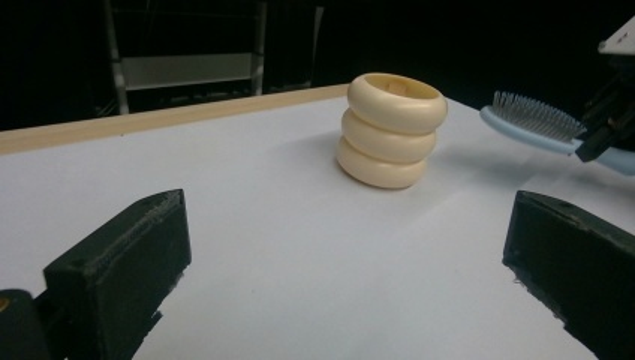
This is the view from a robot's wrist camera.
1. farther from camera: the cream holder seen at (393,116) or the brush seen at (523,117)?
the brush
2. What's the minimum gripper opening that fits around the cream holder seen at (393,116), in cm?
Somewhere near 10 centimeters.
